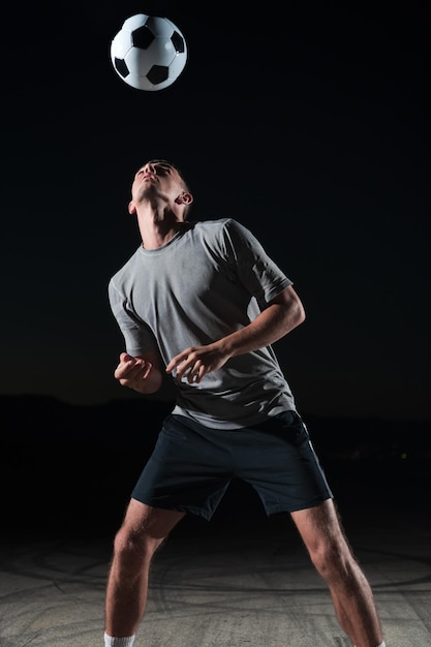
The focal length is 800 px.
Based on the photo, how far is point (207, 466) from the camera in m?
3.55

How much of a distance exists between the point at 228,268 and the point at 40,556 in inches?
191

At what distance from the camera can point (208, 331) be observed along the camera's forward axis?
3648 millimetres

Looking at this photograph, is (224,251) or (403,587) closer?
(224,251)

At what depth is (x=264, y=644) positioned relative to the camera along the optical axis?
439 cm

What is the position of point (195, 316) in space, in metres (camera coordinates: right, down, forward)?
(-0.09, -0.03, 3.66)

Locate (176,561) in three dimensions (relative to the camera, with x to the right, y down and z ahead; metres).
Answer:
(-0.35, 2.10, 7.06)

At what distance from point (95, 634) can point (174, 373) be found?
6.83ft

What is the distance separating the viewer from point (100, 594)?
5625mm

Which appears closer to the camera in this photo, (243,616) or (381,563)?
(243,616)

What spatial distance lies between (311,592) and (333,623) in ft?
2.85

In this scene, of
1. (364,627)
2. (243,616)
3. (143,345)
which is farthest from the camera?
(243,616)

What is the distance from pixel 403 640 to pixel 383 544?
377cm

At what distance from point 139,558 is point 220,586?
2.59 metres

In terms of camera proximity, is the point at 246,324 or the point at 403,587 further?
the point at 403,587

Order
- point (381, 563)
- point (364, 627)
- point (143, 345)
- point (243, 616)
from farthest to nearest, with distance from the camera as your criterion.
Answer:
point (381, 563) > point (243, 616) > point (143, 345) > point (364, 627)

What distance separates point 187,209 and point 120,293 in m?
0.54

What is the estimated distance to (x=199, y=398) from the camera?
12.0ft

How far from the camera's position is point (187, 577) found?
6273mm

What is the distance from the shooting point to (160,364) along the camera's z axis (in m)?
4.03

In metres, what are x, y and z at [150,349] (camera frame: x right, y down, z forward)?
(-0.33, 0.13, 4.00)

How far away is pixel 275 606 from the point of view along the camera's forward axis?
5.25 metres

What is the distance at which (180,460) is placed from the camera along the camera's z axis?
3568mm
